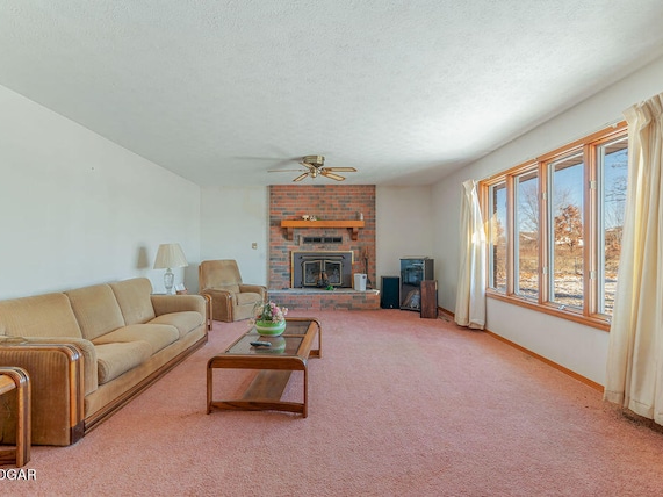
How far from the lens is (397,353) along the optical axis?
3826 millimetres

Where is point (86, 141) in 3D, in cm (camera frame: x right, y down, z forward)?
(-251, -110, 355)

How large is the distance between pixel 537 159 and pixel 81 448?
4464 mm

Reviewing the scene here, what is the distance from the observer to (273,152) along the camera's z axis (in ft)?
14.5

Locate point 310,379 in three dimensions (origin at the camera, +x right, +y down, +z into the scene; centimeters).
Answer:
(-18, 111, 302)

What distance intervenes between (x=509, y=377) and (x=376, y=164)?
321cm

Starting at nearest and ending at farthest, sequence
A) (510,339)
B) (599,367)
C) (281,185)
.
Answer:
(599,367), (510,339), (281,185)

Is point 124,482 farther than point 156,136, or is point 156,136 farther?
point 156,136

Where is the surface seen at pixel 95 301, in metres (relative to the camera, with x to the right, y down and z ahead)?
(-2.11, 0.47, 3.09)

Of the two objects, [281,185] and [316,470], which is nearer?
[316,470]

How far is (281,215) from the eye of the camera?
682 cm

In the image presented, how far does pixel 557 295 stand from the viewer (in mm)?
3629

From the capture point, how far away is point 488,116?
11.0 feet

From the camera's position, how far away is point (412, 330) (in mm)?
4910

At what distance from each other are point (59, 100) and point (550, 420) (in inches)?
172

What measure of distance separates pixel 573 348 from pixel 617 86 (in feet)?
6.99

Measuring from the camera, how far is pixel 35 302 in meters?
2.55

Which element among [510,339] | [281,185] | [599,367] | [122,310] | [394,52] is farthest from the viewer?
[281,185]

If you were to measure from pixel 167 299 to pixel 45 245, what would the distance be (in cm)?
132

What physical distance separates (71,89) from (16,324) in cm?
176

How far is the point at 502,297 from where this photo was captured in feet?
14.6

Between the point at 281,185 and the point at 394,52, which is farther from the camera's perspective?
the point at 281,185

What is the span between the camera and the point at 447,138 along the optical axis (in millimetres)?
3996
